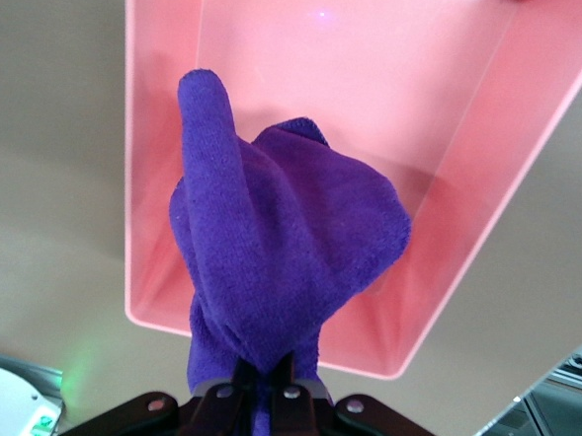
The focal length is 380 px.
Prompt: how much further is point (507,146) than point (335,414) from the cam
Report lengths in mm. Number only.
Response: 146

Prompt: Where along the depth axis is point (390,415), counting from the camera? Report lengths in mm. Number only.
Response: 104

Prompt: How far is it from point (67,266) over to point (24,43)? Report lengths in mm. Number only.
Response: 233

